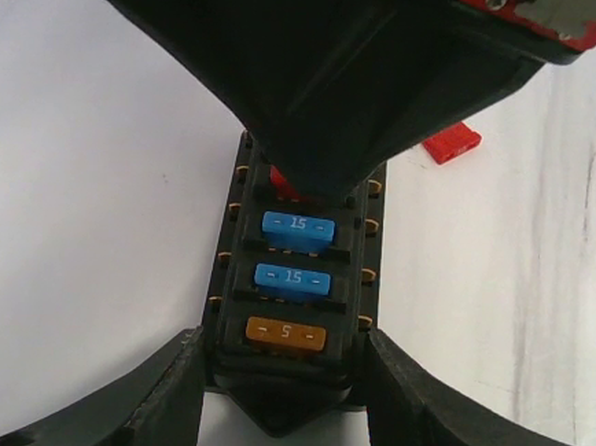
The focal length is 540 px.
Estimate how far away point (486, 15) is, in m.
0.066
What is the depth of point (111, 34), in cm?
22.2
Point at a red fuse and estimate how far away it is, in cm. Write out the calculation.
Position in the image: (459, 139)
Endpoints: (430, 153), (473, 132)
Span in the image = √((473 − 430)² + (153 − 132)²) = 48 px
True span ≈ 1.7 cm
Depth = focal length × true span / span in the image = 540 × 1.7 / 48 = 19.1 cm
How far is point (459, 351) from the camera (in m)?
0.164
